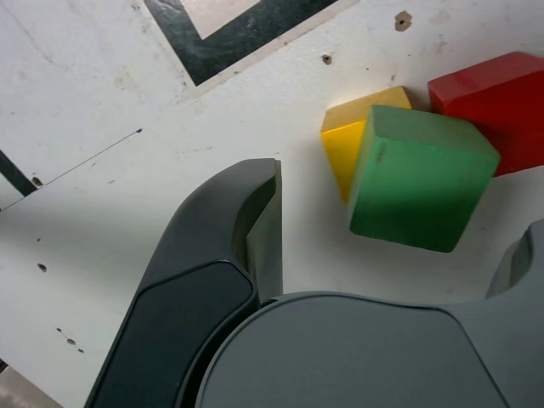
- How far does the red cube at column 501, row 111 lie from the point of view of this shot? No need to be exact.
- Around 0.13 m
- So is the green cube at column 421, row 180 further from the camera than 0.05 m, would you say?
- Yes
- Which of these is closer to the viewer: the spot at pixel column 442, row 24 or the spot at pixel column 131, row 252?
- The spot at pixel column 442, row 24
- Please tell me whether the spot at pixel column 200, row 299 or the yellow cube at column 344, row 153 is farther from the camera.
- The yellow cube at column 344, row 153
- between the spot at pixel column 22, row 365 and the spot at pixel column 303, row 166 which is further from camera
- The spot at pixel column 22, row 365
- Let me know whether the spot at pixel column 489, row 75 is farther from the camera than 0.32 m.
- No
